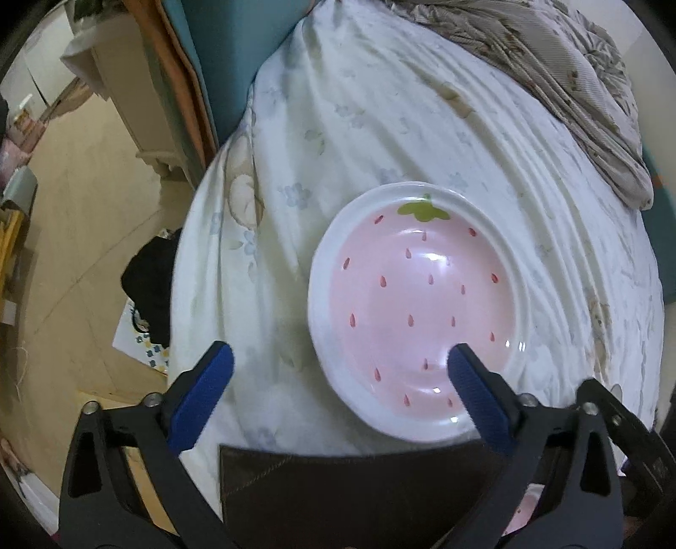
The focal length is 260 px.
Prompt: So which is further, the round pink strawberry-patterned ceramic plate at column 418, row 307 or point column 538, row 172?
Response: Farther: point column 538, row 172

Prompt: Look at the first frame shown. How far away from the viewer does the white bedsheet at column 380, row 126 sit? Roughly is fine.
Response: Somewhere near 22 centimeters.

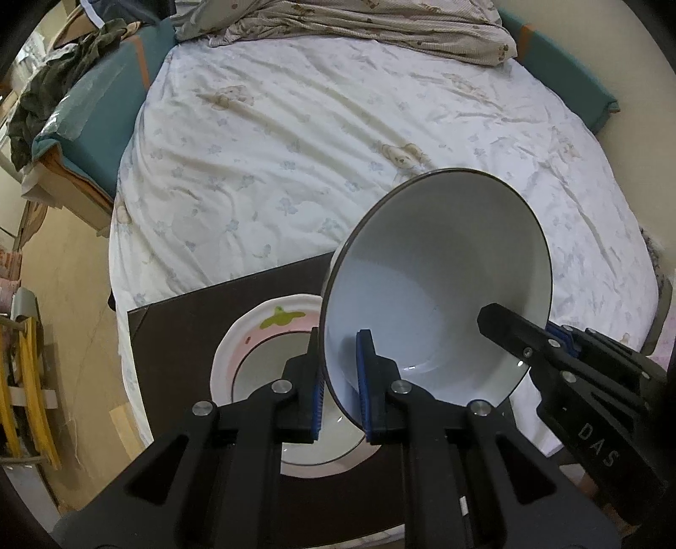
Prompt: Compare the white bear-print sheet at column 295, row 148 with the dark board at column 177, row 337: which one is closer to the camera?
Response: Going with the dark board.

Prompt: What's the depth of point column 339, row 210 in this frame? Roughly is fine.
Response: Around 36 centimeters.

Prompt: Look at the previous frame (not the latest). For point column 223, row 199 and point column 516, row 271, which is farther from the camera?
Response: The farther one is point column 516, row 271.

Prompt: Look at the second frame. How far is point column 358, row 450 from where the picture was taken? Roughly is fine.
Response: Maybe 22 centimeters.

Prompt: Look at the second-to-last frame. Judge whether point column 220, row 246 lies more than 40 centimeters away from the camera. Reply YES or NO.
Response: NO

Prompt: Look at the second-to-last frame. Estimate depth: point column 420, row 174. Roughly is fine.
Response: 22 centimeters, roughly.

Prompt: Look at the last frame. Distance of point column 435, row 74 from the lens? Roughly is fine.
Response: Maybe 49 centimeters.

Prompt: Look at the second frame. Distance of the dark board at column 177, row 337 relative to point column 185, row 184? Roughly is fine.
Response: My estimate is 25 centimeters.

